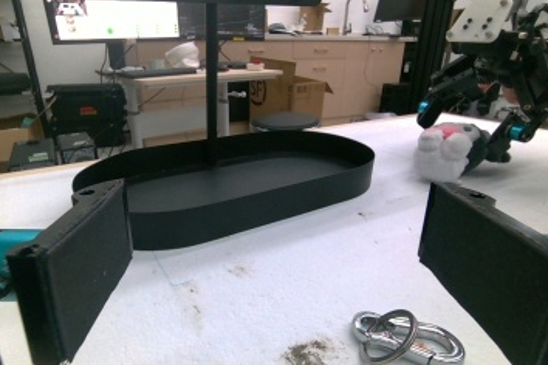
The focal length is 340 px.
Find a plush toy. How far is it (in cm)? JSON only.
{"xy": [452, 144], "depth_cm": 32.8}
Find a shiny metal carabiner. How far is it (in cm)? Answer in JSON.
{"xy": [392, 327], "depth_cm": 16.5}
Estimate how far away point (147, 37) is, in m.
1.651
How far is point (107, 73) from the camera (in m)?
1.593
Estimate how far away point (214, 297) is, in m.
0.195
